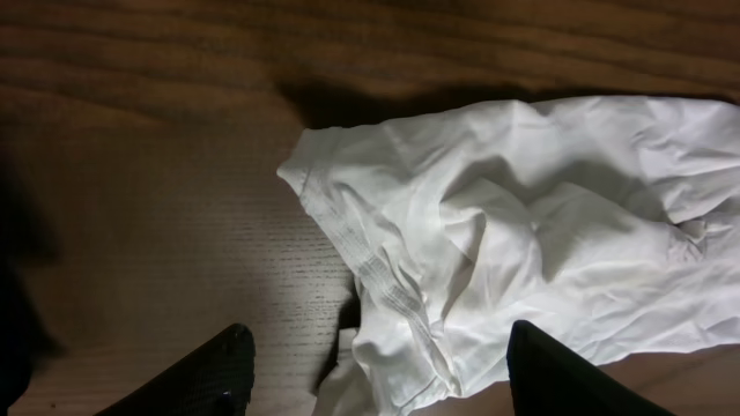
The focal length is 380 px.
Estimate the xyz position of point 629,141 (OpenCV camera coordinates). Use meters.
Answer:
(0.148, -0.039, 0.214)

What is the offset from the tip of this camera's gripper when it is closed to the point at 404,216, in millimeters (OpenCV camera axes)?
(16, -30, 84)

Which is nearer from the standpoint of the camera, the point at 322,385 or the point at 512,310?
the point at 512,310

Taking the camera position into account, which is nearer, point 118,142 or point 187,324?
point 118,142

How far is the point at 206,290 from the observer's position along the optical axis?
0.708ft

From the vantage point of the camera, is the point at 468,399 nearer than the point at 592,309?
No

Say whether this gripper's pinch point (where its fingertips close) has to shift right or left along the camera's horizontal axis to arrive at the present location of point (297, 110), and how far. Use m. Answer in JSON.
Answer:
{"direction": "left", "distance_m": 0.038}

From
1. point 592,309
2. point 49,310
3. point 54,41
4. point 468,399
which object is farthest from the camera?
point 468,399

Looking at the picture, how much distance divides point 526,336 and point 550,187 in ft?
0.48

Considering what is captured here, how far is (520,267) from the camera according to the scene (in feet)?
0.59

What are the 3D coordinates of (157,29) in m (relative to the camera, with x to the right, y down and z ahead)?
(-0.100, -0.083, 0.172)

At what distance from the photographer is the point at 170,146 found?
0.19 m

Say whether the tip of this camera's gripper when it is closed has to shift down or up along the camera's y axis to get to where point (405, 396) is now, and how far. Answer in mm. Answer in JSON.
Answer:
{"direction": "down", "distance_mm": 68}

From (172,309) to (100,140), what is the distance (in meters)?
0.10

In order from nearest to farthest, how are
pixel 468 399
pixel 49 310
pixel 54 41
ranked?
pixel 54 41 < pixel 49 310 < pixel 468 399

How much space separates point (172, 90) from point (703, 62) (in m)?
0.29

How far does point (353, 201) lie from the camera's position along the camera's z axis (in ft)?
0.56

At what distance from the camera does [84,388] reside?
224 mm

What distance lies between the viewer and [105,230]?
0.647 ft

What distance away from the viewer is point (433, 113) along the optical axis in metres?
0.20

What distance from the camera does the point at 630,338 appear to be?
260 mm

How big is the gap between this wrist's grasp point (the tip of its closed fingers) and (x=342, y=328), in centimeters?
14.9

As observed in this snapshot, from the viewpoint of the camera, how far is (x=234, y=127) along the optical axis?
0.625 ft

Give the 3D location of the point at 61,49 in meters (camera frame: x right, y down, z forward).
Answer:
(-0.142, -0.073, 0.169)

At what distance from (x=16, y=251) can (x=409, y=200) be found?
0.20 m

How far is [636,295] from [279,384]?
0.24 m

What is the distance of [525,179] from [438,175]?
0.06 meters
